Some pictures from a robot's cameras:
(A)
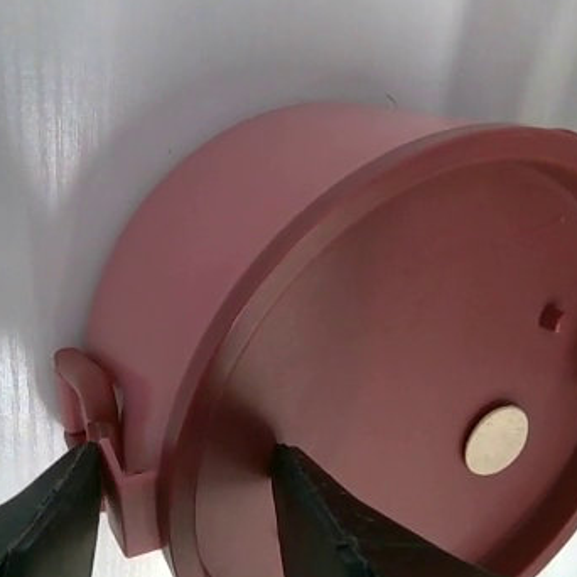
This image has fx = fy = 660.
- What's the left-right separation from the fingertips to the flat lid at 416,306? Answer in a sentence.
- I'd say 2.0 inches to the right.
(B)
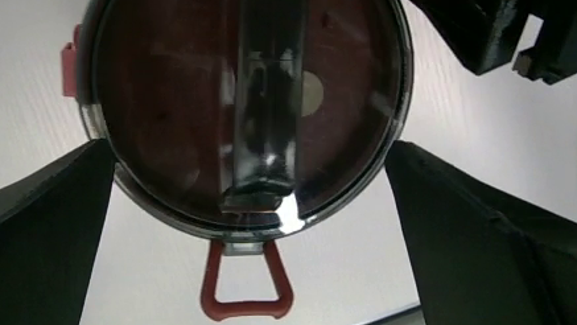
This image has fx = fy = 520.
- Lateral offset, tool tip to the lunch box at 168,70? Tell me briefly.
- From here, 1.4 inches to the left.
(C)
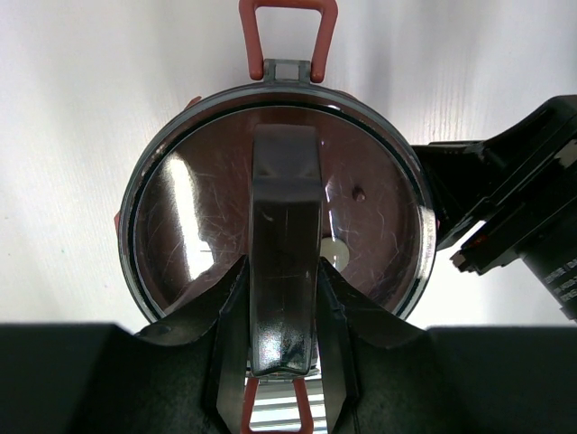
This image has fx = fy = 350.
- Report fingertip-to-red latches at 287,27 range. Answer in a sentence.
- That's about 8.6 inches.
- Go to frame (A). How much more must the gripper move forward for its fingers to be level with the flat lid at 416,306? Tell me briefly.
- Estimated 1.0 inches.
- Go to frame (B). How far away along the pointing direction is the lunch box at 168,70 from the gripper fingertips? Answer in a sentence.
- The lunch box at 168,70 is 2.3 inches ahead.
